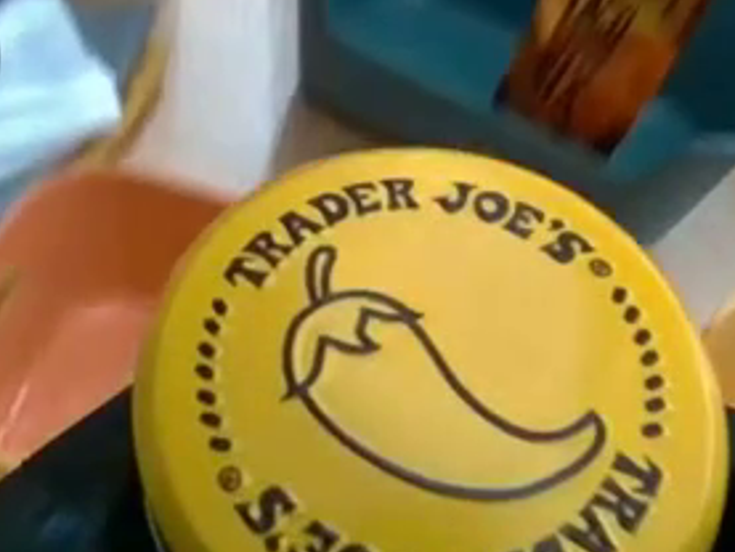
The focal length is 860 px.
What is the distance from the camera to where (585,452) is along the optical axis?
0.225ft

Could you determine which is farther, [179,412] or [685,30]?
[685,30]

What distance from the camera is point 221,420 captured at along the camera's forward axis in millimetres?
67

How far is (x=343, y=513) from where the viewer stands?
6.4 cm

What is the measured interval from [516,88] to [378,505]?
345mm

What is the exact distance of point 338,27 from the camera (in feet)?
1.163

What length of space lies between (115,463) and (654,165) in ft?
0.933

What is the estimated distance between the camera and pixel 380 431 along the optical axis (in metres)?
0.067

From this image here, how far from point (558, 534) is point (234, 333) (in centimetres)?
2.9

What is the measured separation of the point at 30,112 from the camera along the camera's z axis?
323mm

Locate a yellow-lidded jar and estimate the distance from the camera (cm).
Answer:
(431, 428), 6.8 cm

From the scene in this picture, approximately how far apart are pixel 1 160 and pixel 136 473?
0.887 ft

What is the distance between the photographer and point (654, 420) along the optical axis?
71 millimetres

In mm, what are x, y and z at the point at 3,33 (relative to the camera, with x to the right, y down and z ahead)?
(-155, -103, 354)

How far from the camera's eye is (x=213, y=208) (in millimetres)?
279

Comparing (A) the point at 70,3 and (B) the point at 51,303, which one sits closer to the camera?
(B) the point at 51,303

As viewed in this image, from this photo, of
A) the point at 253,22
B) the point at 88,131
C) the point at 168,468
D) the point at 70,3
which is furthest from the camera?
the point at 253,22

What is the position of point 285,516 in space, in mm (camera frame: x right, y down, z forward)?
(-6, 18, 64)
